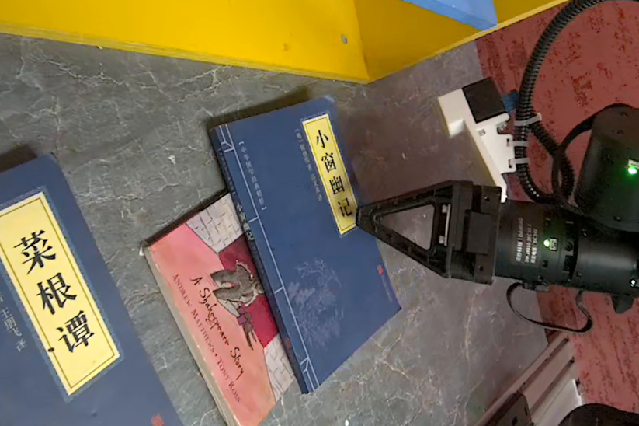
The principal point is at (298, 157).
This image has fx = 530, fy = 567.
### Identify the pink book and give its position relative to the camera as x, y, z in millimetres, using the axes x forward, y right, z down.
(338, -61, 59)

